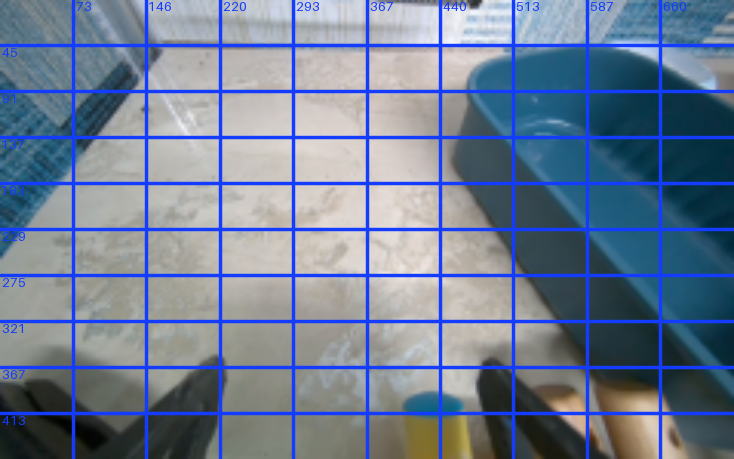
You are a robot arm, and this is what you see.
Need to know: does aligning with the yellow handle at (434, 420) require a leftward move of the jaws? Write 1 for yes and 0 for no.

0

